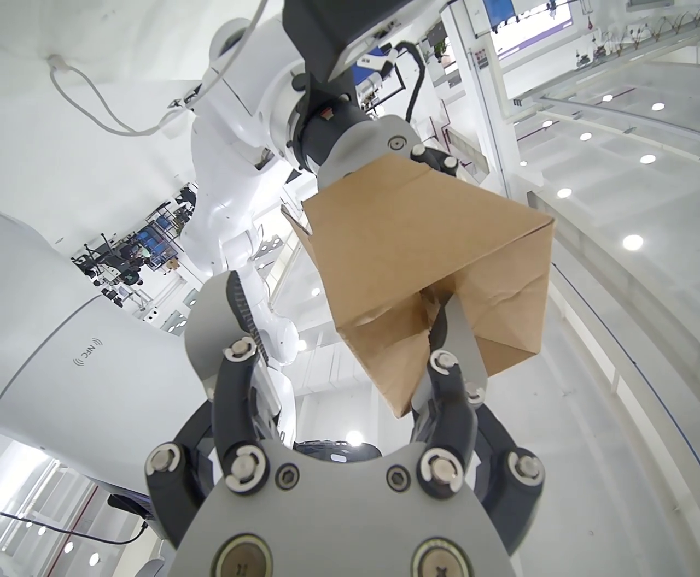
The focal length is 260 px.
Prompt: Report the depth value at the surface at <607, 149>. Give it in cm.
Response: ~443.8 cm.

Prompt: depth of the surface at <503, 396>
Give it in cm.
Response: ~397.2 cm.

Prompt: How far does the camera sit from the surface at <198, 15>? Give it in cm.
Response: ~26.9 cm.

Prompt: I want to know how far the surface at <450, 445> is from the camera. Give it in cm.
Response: ~6.5 cm.

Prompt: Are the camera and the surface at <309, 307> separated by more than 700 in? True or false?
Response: False.

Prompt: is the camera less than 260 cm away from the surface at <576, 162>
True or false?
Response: False.

